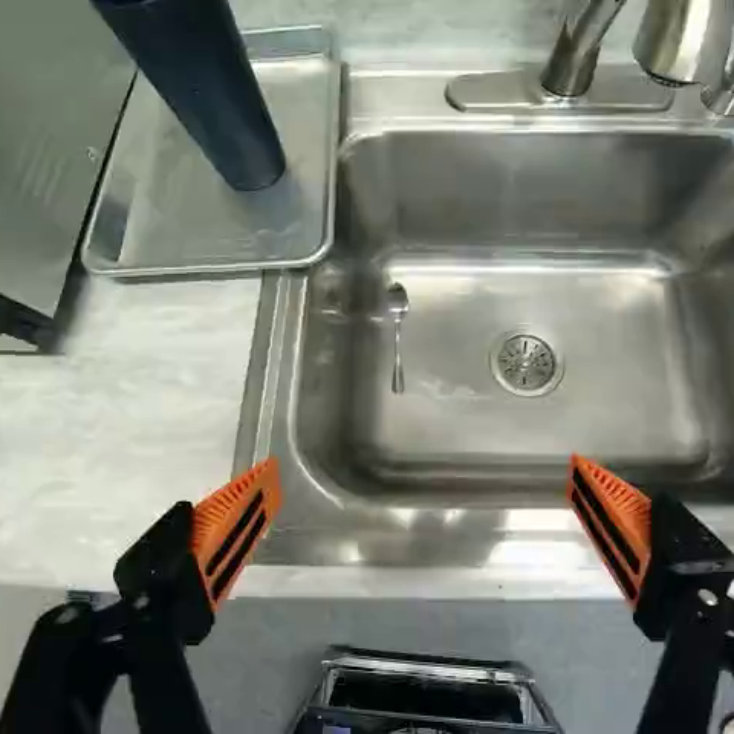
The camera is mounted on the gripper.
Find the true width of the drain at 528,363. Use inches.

3.9

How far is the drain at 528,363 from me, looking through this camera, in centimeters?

55.7

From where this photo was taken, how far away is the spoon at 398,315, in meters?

0.568

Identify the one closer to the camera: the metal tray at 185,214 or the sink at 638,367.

metal tray

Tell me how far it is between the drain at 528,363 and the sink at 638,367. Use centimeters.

16.5

